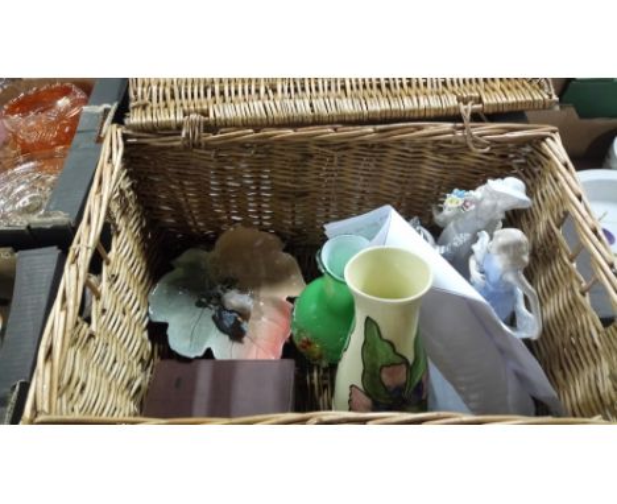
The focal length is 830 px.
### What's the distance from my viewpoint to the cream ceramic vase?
That's 79.5 cm.

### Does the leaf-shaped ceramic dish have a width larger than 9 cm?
Yes.

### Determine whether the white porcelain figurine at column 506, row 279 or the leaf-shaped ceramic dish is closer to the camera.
It's the white porcelain figurine.

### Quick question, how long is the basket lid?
close to 52.8 cm

